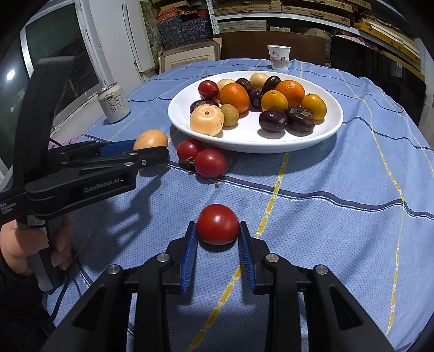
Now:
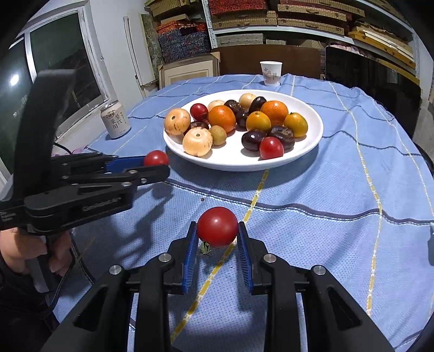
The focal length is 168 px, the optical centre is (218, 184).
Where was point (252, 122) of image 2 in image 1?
[269, 101]
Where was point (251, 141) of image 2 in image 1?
[270, 120]
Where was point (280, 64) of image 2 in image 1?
[288, 48]
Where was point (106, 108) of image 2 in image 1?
[104, 91]
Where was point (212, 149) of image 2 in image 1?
[223, 130]
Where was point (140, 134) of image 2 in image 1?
[141, 117]
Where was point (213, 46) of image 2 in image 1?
[215, 32]
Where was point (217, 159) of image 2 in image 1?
[231, 138]
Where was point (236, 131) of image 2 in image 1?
[249, 112]
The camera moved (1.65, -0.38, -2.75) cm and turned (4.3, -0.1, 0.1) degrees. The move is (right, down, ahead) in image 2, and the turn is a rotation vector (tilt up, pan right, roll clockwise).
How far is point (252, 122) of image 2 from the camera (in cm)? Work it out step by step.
In image 1: (269, 101)
Lens distortion: too large to triangulate
Depth by eye ≈ 22.2 cm
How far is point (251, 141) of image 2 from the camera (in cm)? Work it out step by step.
In image 1: (270, 120)
Lens distortion: too large to triangulate
Depth by eye ≈ 20.3 cm
